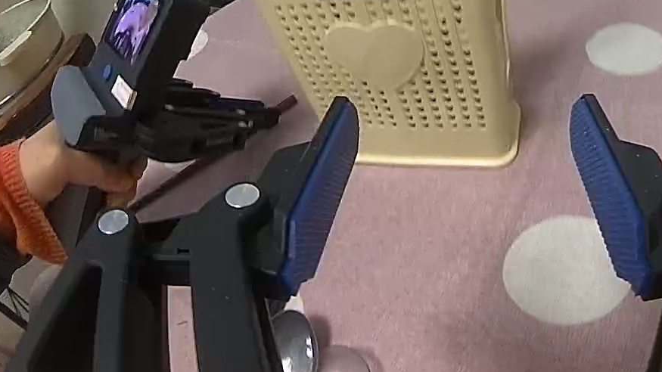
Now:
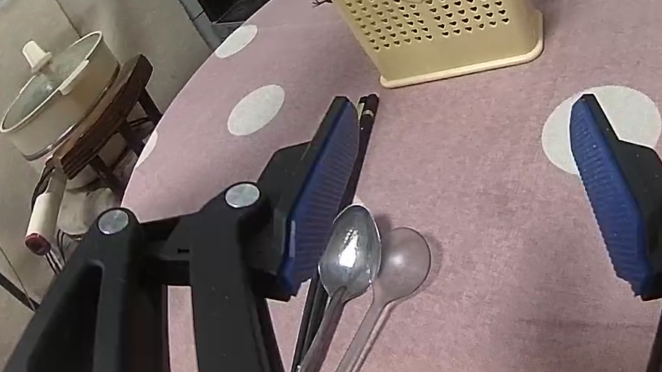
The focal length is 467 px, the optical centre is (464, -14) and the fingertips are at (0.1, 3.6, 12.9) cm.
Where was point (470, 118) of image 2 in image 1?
[427, 223]
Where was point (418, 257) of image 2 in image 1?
out of view
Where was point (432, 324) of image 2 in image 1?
out of view
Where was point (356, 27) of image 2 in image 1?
[313, 97]
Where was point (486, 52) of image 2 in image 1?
[454, 150]
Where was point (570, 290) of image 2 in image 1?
out of view
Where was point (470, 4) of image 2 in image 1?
[447, 103]
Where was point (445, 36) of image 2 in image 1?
[413, 127]
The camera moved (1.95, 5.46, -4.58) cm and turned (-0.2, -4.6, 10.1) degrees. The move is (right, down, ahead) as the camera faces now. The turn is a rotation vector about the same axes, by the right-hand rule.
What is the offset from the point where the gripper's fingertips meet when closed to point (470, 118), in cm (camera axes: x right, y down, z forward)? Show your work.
Match in image 1: (427, 223)
Lens distortion: too large to triangulate
Depth ≈ 30.2 cm
Right of the camera ≈ 0.4 cm
Down from the camera ≈ 8.8 cm
Offset = (right, down, depth) − fingertips = (0.4, 8.8, 30.2) − (0.1, 3.6, 12.9) = (0.3, 5.2, 17.3) cm
Would the fingertips close on that exact spot? no
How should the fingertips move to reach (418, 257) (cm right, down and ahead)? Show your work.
Match in image 1: out of view, so can't triangulate
Depth ≈ 21.8 cm
Right of the camera ≈ -2.5 cm
Down from the camera ≈ 14.5 cm
Offset = (right, down, depth) − fingertips = (-2.5, 14.5, 21.8) − (0.1, 3.6, 12.9) = (-2.6, 10.9, 8.9) cm
Would the fingertips close on that exact spot? no
